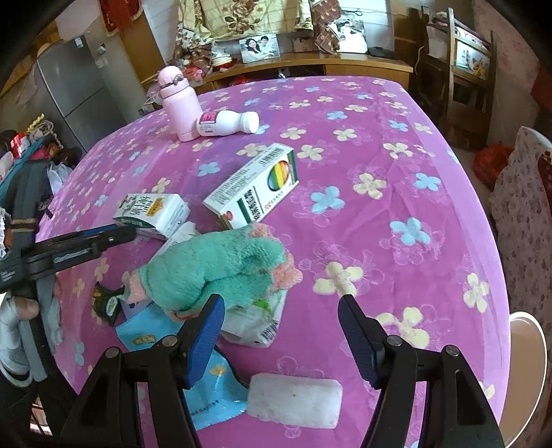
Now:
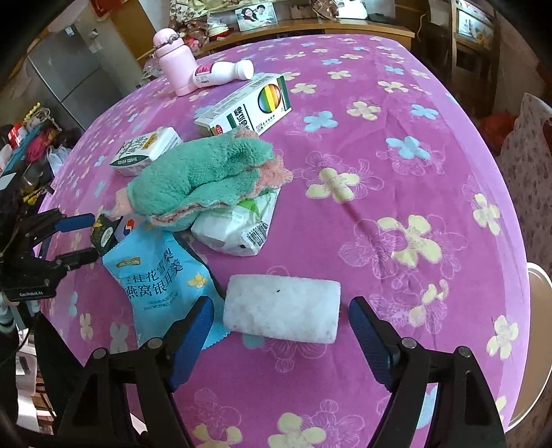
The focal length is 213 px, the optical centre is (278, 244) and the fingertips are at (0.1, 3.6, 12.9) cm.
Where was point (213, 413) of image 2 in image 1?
out of view
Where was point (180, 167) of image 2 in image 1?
[195, 269]
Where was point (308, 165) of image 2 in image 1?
[315, 257]
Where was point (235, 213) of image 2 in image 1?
[249, 311]
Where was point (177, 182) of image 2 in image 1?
[193, 283]
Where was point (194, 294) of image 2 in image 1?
[215, 381]
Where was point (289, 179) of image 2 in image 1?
[299, 280]
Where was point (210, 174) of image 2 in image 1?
[224, 273]
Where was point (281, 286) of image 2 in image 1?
[296, 392]
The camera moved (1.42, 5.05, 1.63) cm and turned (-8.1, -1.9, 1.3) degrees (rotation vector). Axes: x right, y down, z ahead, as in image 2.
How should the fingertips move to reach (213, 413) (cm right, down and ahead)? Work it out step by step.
In image 1: out of view, so can't triangulate
Depth by eye ≈ 10.9 cm
Right of the camera ≈ -4.5 cm
Down from the camera ≈ 11.8 cm
From the fingertips = (right, down, depth) − fingertips = (-4.5, 11.8, 10.9) − (0.1, 3.6, 12.9) = (-4.6, 8.2, -2.0) cm
If I closed now, would that point be between the fingertips? no
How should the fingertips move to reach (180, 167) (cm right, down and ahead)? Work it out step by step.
In image 1: (195, 269)
Lens distortion: too large to triangulate
Depth by eye ≈ 12.6 cm
Right of the camera ≈ -6.6 cm
Down from the camera ≈ -5.2 cm
From the fingertips = (right, down, depth) − fingertips = (-6.6, -5.2, 12.6) − (0.1, 3.6, 12.9) = (-6.7, -8.8, -0.3) cm
If I closed now, would that point be between the fingertips? no
